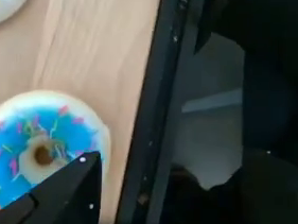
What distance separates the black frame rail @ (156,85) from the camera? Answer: ~6.4 inches
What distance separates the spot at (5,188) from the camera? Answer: ~4.8 inches
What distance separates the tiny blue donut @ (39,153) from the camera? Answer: ~5.1 inches
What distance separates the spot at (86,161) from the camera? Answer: ~3.8 inches
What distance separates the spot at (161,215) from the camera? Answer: ~6.5 inches
